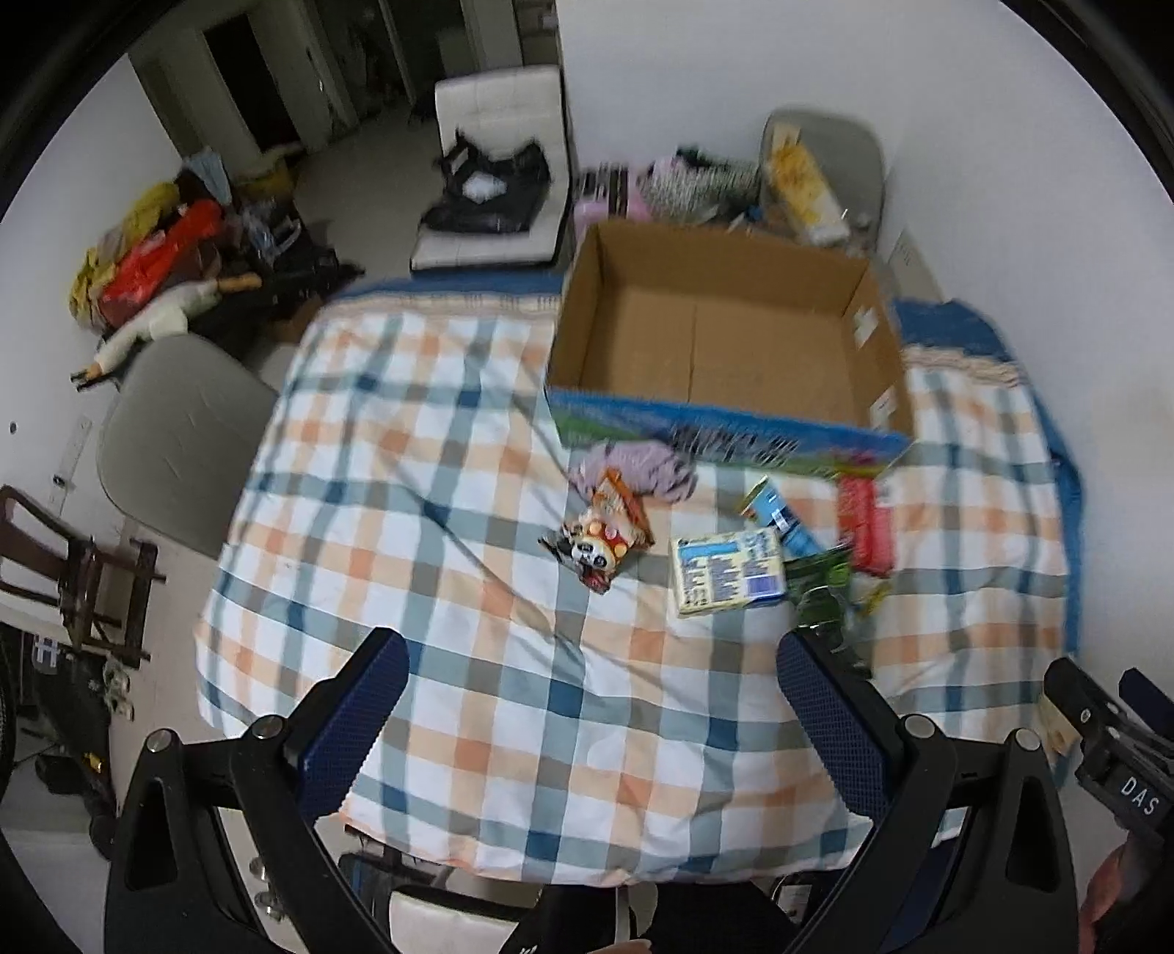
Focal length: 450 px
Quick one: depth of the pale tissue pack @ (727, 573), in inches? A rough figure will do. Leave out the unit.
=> 14
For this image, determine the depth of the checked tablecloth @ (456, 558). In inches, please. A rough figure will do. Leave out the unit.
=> 16
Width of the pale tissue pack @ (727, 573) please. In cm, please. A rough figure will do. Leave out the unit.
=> 6
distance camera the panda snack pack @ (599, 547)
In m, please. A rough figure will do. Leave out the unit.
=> 0.36
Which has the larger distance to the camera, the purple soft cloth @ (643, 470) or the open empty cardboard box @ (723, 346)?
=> open empty cardboard box
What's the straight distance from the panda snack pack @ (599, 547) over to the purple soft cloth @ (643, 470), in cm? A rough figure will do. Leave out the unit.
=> 8
